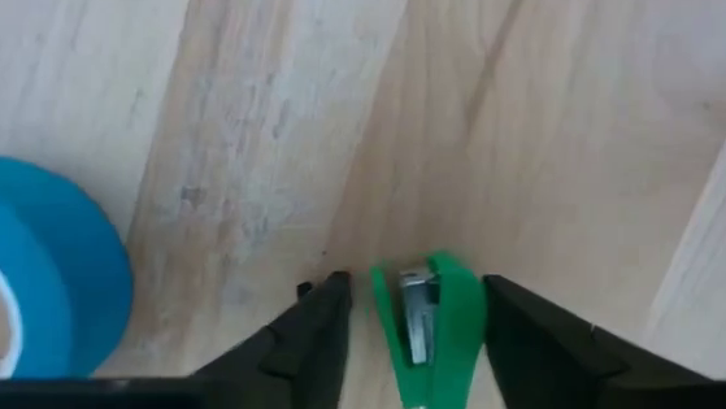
Prompt: I'm wondering how far the small green stapler remover at pixel (427,329) is from the spot at pixel (452,75).
Response: about 0.053 meters

Prompt: Let me know the depth of the small green stapler remover at pixel (427,329).
Response: about 0.087 meters

Prompt: What's the distance between the spot at pixel (633,303) and the spot at pixel (325,178)?
Response: about 0.077 meters

